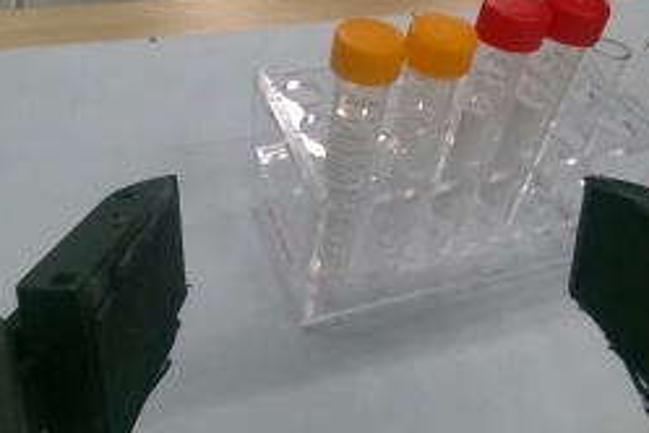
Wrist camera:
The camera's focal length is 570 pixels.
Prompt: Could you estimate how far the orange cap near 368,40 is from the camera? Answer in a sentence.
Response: The camera sees the orange cap near 368,40 at a depth of 15.9 cm.

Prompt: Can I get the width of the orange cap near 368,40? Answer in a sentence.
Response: In reality, the orange cap near 368,40 is 2.0 cm wide.

